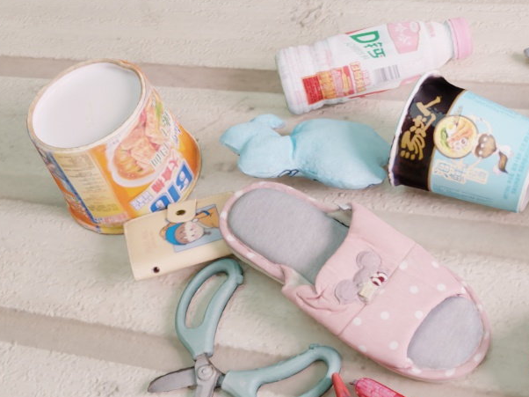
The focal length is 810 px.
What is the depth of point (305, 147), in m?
0.75
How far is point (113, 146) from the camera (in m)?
0.74
